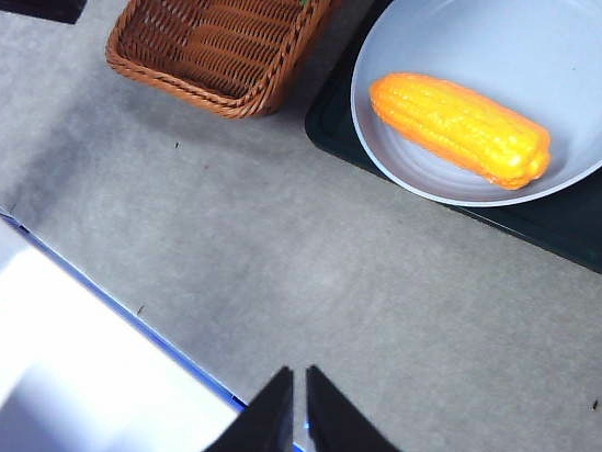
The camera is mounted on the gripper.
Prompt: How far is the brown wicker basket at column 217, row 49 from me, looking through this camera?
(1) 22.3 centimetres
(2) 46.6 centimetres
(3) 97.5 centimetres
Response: 2

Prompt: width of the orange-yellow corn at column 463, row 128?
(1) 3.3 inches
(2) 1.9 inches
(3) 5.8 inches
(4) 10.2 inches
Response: 2

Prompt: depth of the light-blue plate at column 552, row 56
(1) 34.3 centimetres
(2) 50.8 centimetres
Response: 1

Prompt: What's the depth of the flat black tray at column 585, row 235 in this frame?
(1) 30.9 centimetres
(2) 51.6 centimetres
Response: 1

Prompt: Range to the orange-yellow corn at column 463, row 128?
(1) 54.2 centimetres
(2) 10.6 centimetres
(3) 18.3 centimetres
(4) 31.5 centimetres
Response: 4

